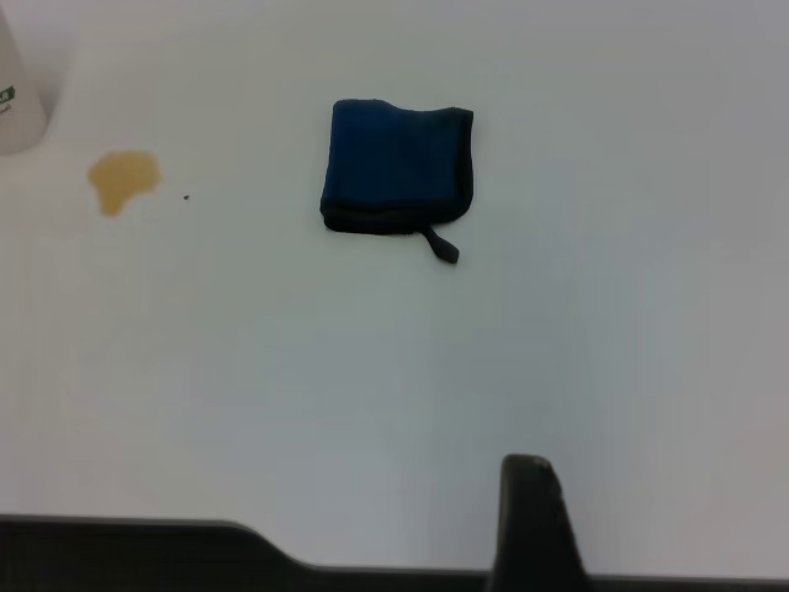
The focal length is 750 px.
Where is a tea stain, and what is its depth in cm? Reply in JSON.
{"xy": [121, 180], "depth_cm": 58.2}
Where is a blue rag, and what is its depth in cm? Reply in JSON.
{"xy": [397, 167], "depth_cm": 56.6}
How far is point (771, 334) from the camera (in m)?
0.509
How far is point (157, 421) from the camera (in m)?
0.488
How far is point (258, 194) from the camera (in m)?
0.574
